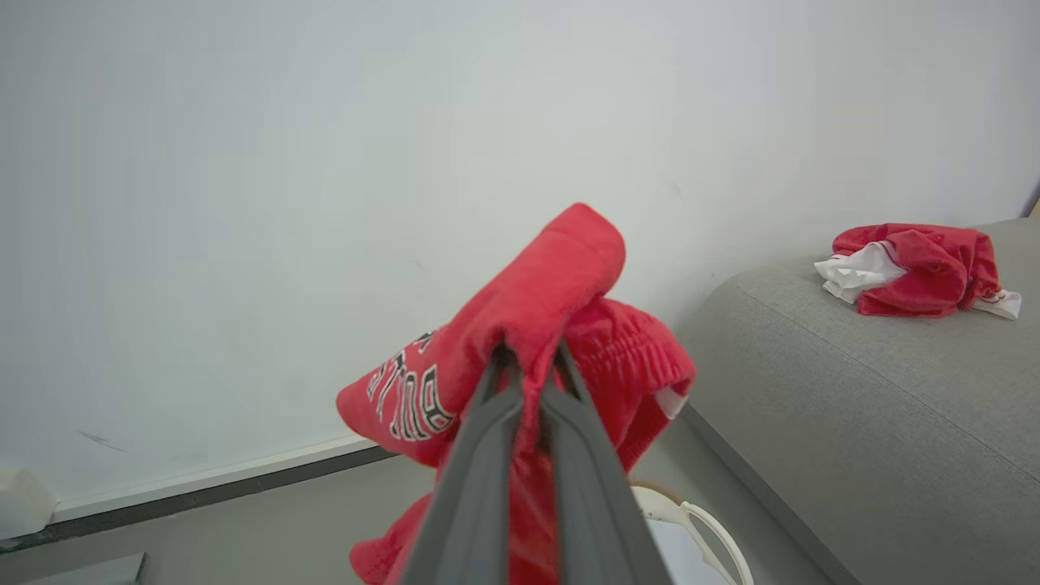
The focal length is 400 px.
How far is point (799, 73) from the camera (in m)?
0.62
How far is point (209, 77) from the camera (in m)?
0.39
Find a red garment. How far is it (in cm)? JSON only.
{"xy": [944, 254], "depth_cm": 41.2}
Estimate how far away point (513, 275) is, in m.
0.11
